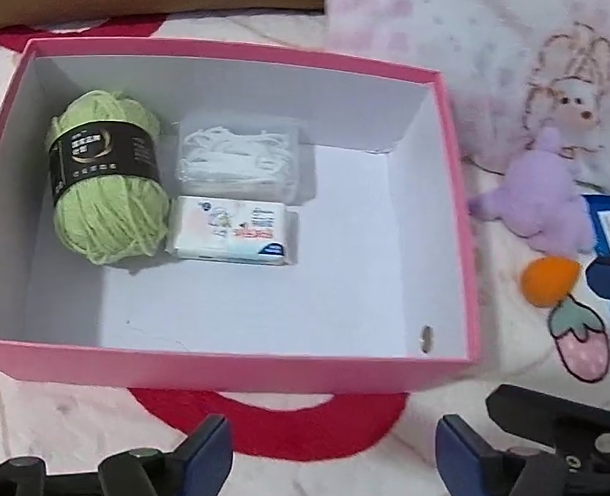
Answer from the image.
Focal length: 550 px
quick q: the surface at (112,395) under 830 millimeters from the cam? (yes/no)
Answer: Yes
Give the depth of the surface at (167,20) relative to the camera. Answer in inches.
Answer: 18.4 inches
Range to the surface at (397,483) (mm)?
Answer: 347 millimeters
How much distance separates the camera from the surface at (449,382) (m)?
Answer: 0.393 meters
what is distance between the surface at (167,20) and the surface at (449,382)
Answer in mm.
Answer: 398 millimeters
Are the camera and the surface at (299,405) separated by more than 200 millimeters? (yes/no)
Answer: Yes
